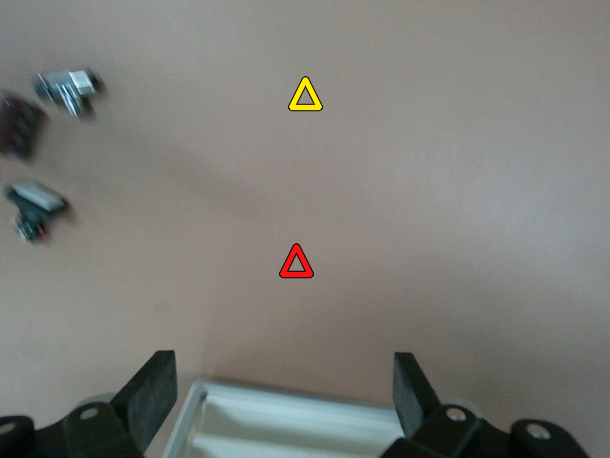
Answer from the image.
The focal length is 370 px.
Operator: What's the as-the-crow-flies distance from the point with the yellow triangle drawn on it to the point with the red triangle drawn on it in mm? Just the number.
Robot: 185
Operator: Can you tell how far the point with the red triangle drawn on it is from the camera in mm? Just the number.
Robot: 433
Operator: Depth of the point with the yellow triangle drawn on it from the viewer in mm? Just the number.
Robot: 385
